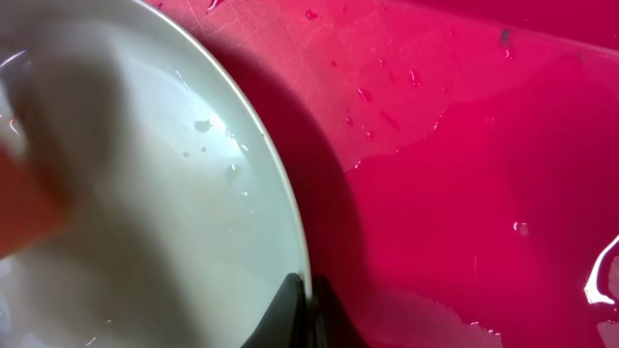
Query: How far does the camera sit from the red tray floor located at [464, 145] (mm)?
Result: 86 mm
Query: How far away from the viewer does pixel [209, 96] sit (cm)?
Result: 10.2 cm
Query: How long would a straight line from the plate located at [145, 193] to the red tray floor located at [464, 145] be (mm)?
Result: 107 mm
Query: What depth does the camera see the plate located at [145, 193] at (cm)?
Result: 11.4 cm
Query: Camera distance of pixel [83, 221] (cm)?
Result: 12.2 cm
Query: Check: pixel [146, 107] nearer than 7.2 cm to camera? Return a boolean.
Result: false
